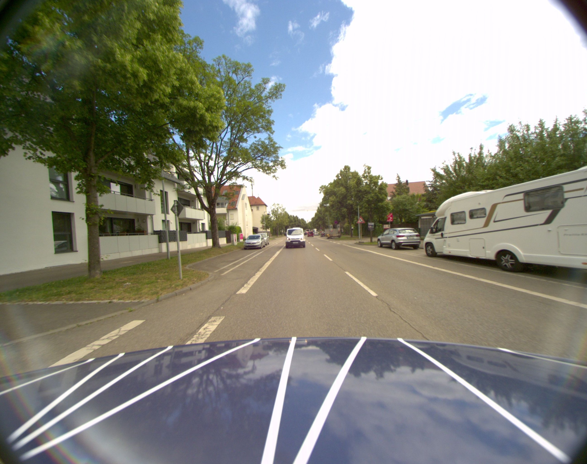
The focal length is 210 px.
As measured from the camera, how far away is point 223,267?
10334 mm

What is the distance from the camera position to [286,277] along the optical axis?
7.64 metres

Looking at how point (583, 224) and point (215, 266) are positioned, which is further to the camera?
point (215, 266)

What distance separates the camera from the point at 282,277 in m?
7.62

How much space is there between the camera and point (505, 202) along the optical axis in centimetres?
667

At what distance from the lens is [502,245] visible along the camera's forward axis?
22.4ft

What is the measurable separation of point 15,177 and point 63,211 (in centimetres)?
225

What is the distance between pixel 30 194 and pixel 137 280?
8037 millimetres

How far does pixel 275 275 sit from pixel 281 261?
3.71 metres

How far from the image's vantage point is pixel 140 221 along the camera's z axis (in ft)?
56.5

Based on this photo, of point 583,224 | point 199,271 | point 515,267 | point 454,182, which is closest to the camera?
point 583,224

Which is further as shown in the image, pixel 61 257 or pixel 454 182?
pixel 454 182

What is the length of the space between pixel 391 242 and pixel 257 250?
1186 centimetres

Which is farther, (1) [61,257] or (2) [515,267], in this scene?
(1) [61,257]

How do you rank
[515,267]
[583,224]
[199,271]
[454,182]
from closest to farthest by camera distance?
[583,224] < [515,267] < [199,271] < [454,182]

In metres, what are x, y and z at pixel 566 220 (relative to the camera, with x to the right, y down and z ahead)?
(6.84, -0.34, 5.19)

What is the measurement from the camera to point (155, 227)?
1815 centimetres

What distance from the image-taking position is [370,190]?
20.3 m

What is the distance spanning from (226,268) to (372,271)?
6744mm

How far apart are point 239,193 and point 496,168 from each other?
39778 millimetres

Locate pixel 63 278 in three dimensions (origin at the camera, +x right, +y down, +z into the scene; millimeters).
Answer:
(-9297, 1761, 8289)

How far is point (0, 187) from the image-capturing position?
877 cm

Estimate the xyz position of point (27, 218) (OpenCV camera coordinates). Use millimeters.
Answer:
(-12448, -759, 9615)
